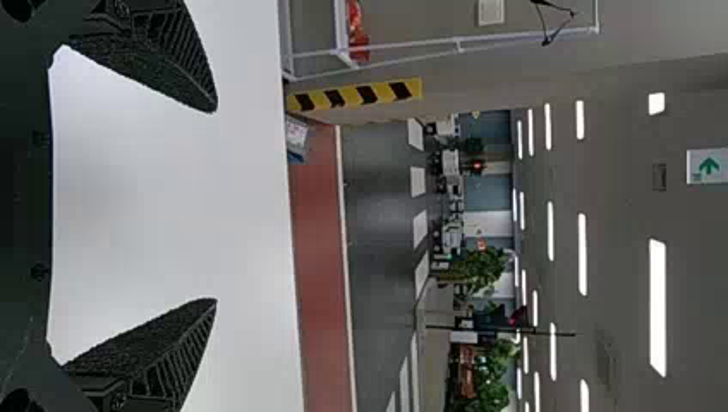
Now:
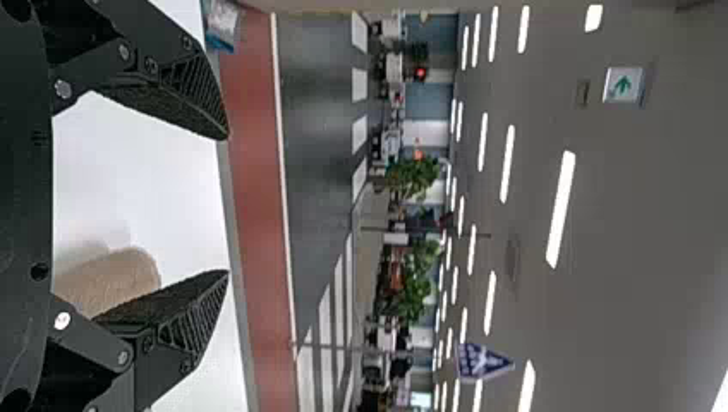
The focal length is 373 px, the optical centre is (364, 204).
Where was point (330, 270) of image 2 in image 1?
[395, 373]
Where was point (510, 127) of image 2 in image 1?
[581, 216]
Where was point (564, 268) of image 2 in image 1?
[675, 376]
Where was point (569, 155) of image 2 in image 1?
[656, 244]
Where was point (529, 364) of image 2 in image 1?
out of view
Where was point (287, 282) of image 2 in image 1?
[350, 388]
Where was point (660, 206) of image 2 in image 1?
out of view
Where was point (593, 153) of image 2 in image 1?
[685, 241]
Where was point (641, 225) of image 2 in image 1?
out of view
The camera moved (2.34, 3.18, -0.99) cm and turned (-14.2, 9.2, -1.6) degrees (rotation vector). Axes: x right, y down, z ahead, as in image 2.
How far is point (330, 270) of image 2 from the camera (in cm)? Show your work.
In image 1: (395, 373)
Lens distortion: small
Corrected for the turn = (395, 373) rotated by (14.2, -9.2, 1.6) degrees = (331, 271)
Shift in x = 331 - 330 = 1 px, too small to triangulate
Depth by eye ≈ 528.3 cm
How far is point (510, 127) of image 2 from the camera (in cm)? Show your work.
In image 1: (581, 216)
Lens distortion: small
Corrected for the turn = (581, 216) rotated by (14.2, -9.2, 1.6) degrees = (511, 130)
Shift in y = 130 - 127 = 3 px, too small to triangulate
Depth by eye ≈ 620.6 cm
